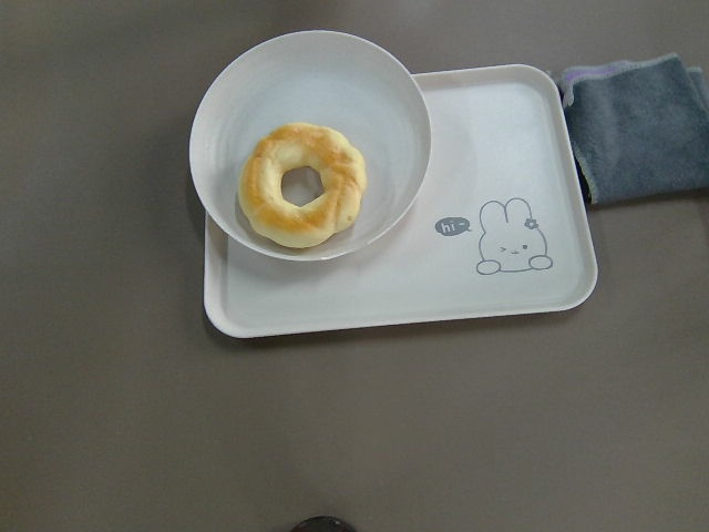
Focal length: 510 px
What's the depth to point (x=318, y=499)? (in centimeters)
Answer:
36.7 centimeters, roughly.
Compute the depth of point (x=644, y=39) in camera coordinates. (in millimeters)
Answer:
Its depth is about 464 millimeters.
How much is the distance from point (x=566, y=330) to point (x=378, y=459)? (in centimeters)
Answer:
It comes to 17.2 centimeters.
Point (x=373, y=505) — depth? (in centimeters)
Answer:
It's 36.4 centimeters away.
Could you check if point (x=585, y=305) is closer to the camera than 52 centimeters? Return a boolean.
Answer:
True
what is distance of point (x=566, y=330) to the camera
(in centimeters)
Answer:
Somewhere near 39.1 centimeters.
